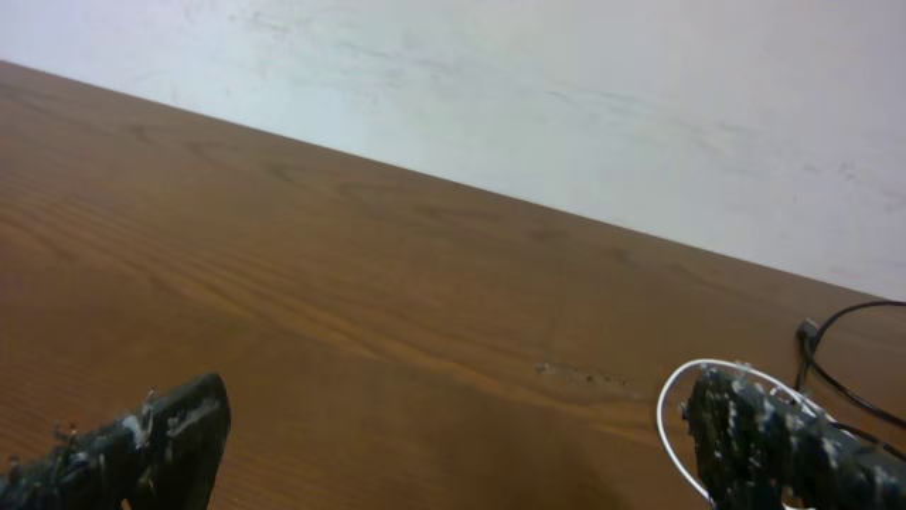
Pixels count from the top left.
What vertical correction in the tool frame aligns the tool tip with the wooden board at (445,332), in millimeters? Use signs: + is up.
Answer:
-137
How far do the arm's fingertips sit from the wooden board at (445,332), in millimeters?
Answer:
272
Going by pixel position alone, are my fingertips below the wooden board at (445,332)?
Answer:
yes
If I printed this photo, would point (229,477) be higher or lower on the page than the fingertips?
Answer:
lower
